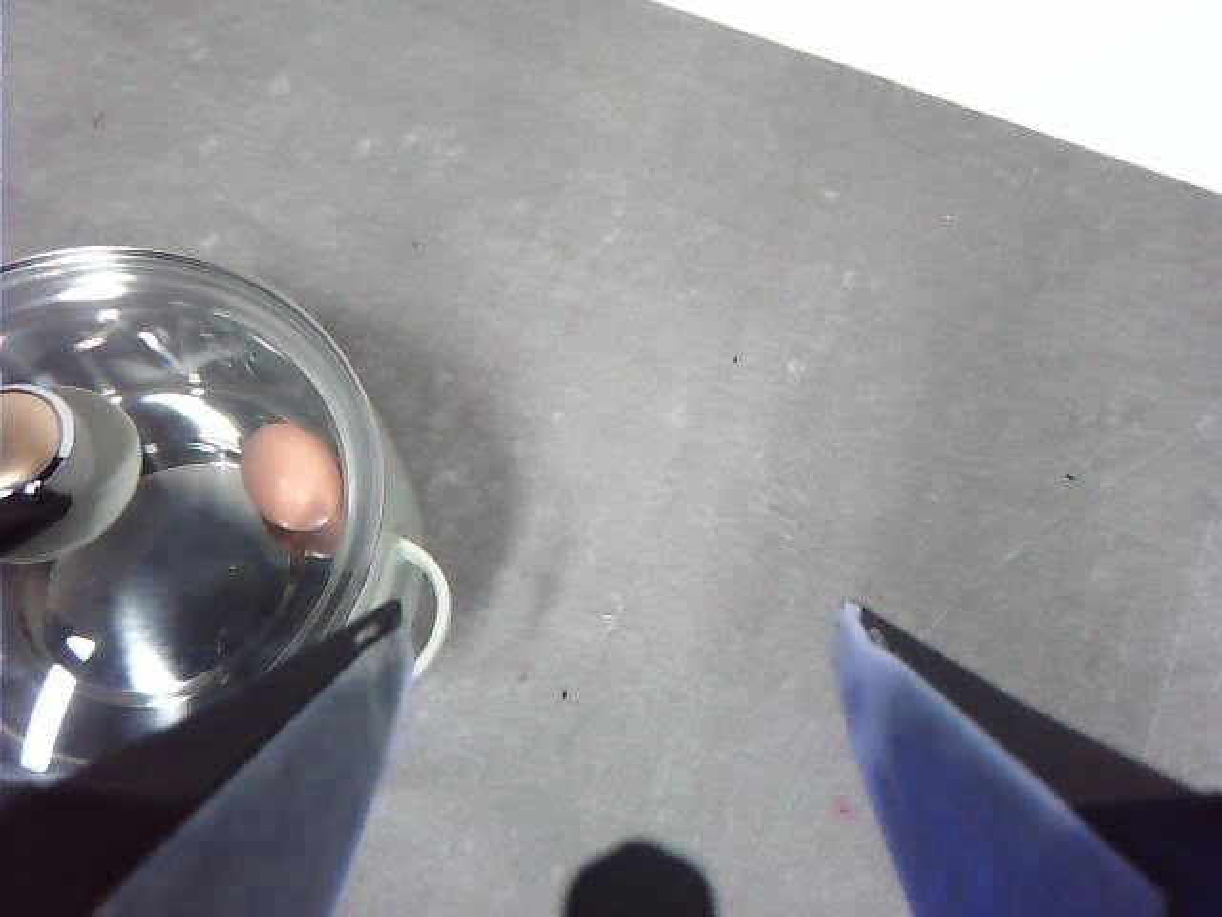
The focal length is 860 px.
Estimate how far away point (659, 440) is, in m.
0.531
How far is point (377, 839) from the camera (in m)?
0.427
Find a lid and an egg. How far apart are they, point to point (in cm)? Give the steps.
Lid: at (193, 453), depth ≈ 46.1 cm
Egg: at (291, 469), depth ≈ 41.3 cm
Gap across the image ≈ 7.1 cm
Depth gap = 46.1 − 41.3 = 4.8 cm
Total distance = √(gap across the image² + depth gap²) = √(7.1² + 4.8²) = 8.6 cm
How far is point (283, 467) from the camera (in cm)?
41.3
